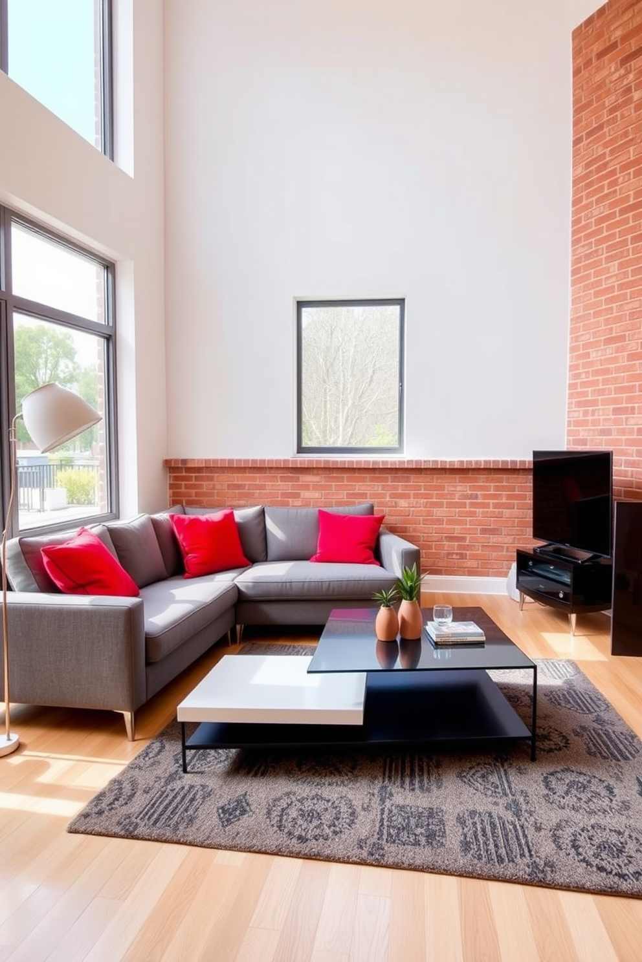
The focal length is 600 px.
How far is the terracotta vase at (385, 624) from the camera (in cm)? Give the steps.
Endpoints: (386, 606), (386, 642)
True size: about 16.5 cm
Size in pixels = 642 - 606 = 36 px
Depth = focal length * true size / size in pixels = 600 * 16.5 / 36 = 275.0 cm
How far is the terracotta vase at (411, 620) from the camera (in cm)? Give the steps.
Endpoints: (409, 600), (411, 640)
True size: about 18.6 cm
Size in pixels = sqrt((411 - 409)^2 + (640 - 600)^2) = 40 px
Depth = focal length * true size / size in pixels = 600 * 18.6 / 40 = 279.0 cm
